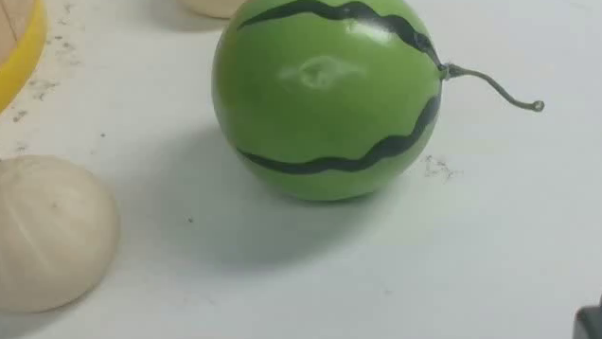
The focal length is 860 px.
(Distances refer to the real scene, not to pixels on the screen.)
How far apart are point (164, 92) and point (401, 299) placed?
0.143 m

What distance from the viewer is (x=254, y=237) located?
0.966 feet

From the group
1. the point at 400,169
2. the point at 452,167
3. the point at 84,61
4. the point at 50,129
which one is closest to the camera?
the point at 400,169

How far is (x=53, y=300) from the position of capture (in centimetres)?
27.0

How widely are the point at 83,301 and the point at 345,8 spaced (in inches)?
4.91

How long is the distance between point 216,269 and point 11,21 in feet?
0.477

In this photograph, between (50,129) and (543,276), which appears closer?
(543,276)

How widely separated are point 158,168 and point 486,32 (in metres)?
0.154

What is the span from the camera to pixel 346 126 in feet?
0.856

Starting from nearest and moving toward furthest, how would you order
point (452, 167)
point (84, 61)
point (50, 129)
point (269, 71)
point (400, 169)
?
point (269, 71) → point (400, 169) → point (452, 167) → point (50, 129) → point (84, 61)

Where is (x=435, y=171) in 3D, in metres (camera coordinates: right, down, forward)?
(0.049, 0.001, 0.310)

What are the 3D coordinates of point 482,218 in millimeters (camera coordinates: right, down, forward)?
(62, 17, 292)

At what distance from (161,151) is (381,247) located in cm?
9.7

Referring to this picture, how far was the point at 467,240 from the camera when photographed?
28.5 cm

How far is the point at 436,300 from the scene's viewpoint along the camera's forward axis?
268 mm

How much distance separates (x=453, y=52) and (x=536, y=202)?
0.301 ft

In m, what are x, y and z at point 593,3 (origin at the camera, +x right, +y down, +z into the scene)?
(0.132, -0.075, 0.381)

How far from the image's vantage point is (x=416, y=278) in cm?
27.5

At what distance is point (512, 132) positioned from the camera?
1.057ft

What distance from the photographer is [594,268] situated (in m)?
0.272

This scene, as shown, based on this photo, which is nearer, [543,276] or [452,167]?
[543,276]

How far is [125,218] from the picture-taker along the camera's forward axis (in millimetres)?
306

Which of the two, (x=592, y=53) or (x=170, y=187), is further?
(x=592, y=53)
